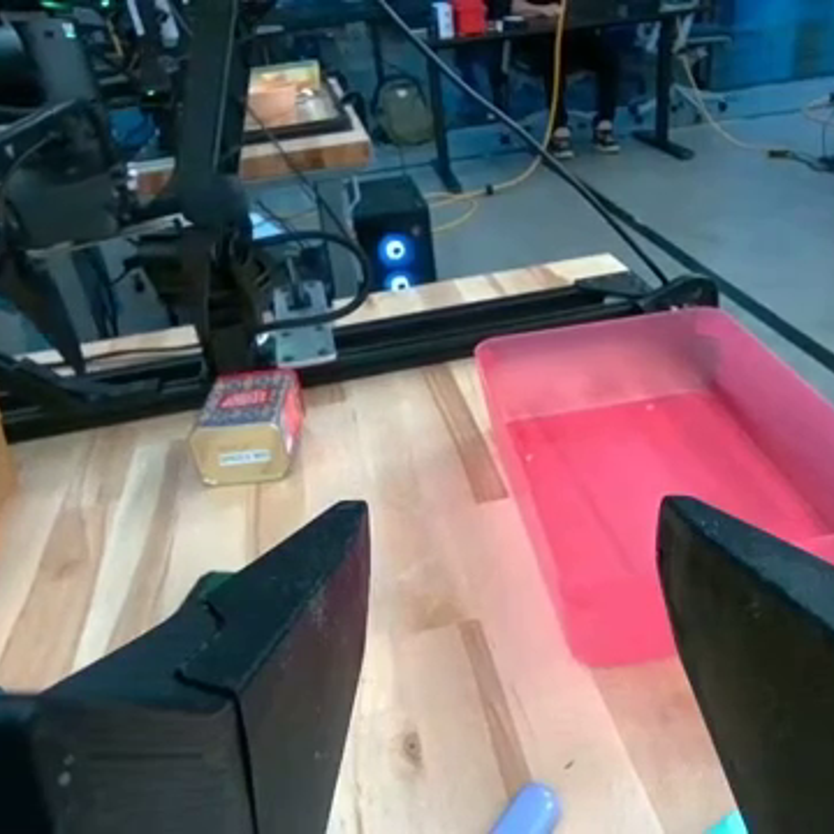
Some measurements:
<question>What's the distance between the gripper's fingertips and the small tin at (251, 425)? Roughly is fine.</question>
<answer>roughly 444 millimetres</answer>
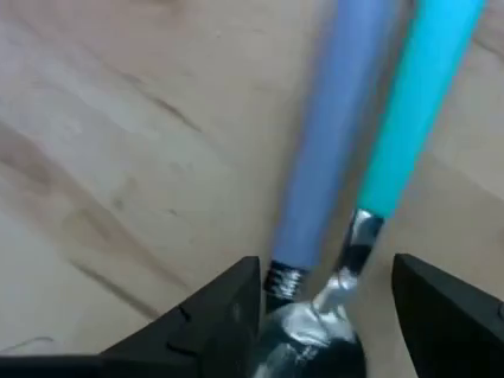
<question>What's the distance between the gripper's fingertips and the teal handle at (419, 108)? Roughly is fine.</question>
<answer>roughly 50 millimetres</answer>
